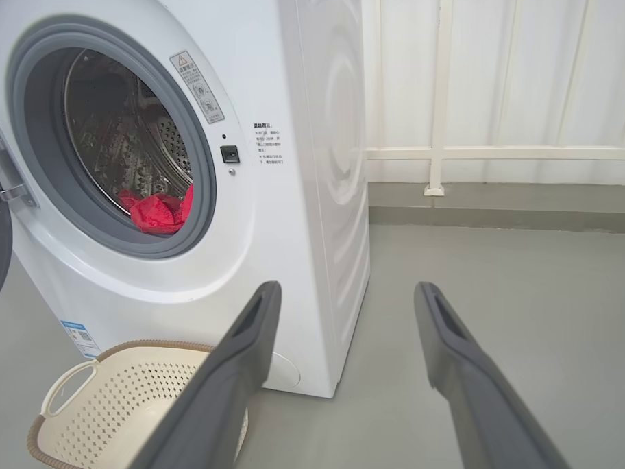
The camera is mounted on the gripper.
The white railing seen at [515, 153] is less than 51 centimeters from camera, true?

No.

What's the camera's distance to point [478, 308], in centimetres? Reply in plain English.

The distance from the camera to point [478, 308] is 80.0 centimeters.

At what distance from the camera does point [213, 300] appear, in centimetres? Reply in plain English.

From the lens, point [213, 300] is about 55.3 centimeters away.

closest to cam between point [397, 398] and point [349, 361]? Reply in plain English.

Comparing point [397, 398] and point [349, 361], the smaller distance from the camera belongs to point [397, 398].

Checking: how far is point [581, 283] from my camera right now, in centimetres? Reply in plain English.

Point [581, 283] lies at roughly 83.1 centimeters from the camera.

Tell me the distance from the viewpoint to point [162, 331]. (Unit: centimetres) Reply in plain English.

The range from the camera to point [162, 331] is 63.7 centimeters.

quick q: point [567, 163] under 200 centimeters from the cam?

Yes.

